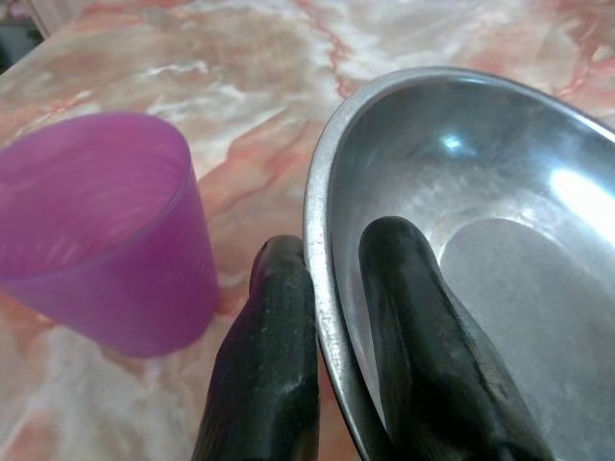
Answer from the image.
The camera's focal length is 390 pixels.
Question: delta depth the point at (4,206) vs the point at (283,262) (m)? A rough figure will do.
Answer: 0.05 metres

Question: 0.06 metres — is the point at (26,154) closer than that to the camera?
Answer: no

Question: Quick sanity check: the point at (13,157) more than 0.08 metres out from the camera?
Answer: yes

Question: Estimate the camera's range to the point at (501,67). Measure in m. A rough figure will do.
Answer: 0.32 metres

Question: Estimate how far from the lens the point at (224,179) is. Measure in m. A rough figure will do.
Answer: 0.24 metres

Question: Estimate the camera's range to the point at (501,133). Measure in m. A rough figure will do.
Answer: 0.17 metres

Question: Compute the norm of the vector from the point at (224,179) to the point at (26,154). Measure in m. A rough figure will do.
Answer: 0.12 metres

